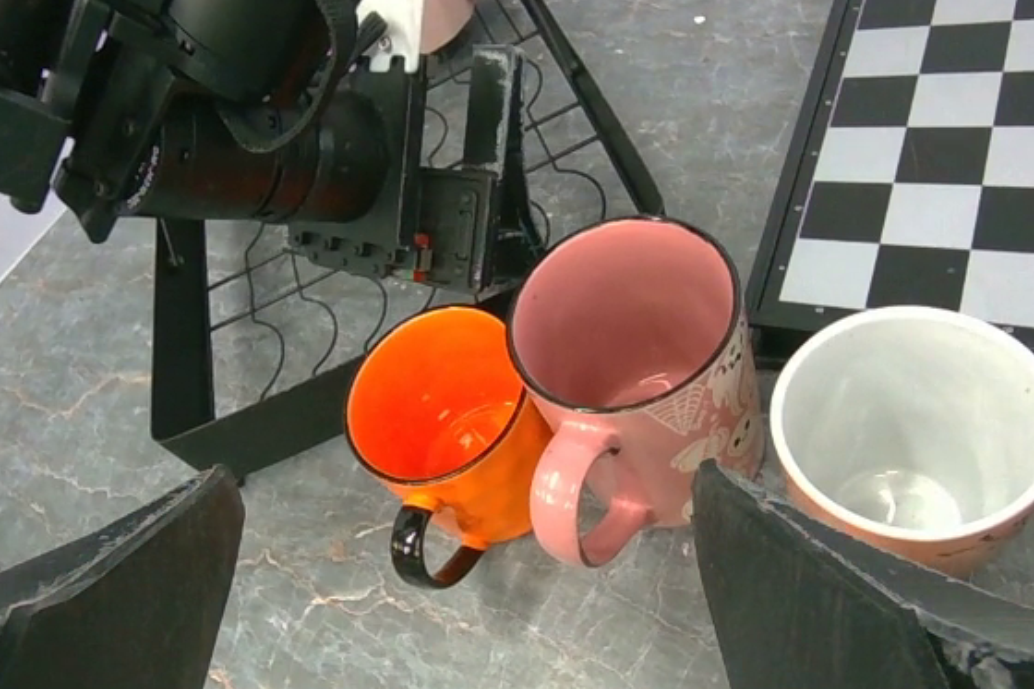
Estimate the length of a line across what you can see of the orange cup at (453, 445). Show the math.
True size ≈ 11.0 cm
Edge pixels: (407, 320), (490, 546)
Size in pixels = √((490 − 407)² + (546 − 320)²) = 241 px
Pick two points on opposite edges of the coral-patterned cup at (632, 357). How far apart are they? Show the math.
True size ≈ 12.8 cm
Edge pixels: (614, 220), (654, 524)
Size in pixels = √((654 − 614)² + (524 − 220)²) = 307 px
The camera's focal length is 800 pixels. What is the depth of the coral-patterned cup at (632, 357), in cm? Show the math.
Distance = focal length × true size ÷ size in pixels = 800 × 12.8 ÷ 307 = 33.4 cm
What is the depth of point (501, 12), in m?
0.58
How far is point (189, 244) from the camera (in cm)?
55.2
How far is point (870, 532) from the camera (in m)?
0.23
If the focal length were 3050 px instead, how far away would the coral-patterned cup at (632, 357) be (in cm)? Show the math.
Distance = focal length × true size ÷ size in pixels = 3050 × 12.8 ÷ 307 = 127.2 cm
